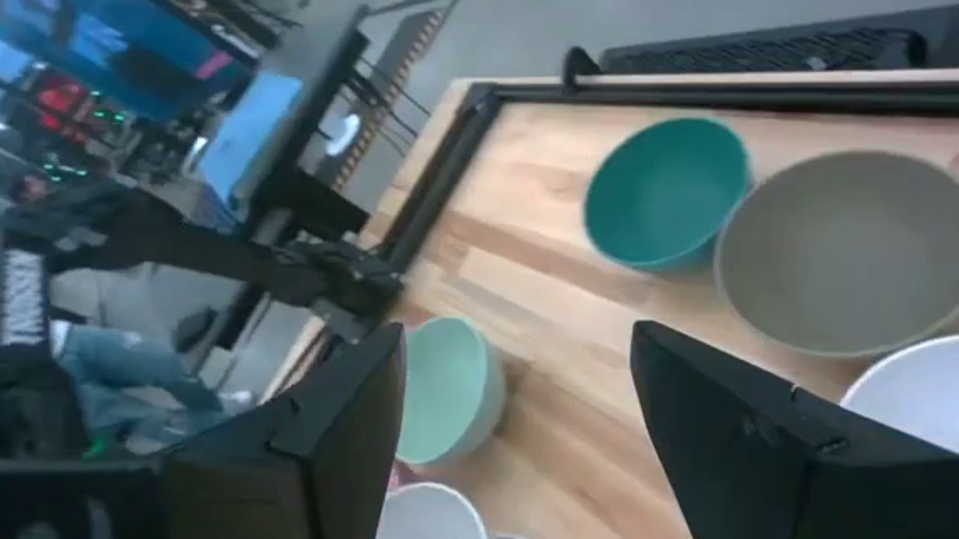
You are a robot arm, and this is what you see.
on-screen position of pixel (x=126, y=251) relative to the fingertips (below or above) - above
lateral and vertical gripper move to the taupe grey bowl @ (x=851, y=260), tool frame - right 26.3 cm and down 8.8 cm
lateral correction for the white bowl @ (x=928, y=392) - right 25.0 cm
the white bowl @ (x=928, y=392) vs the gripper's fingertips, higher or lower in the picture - lower
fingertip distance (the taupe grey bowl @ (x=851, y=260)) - 38.1 cm
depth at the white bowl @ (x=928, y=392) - 30.4 cm
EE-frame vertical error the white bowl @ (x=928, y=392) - down 12.8 cm
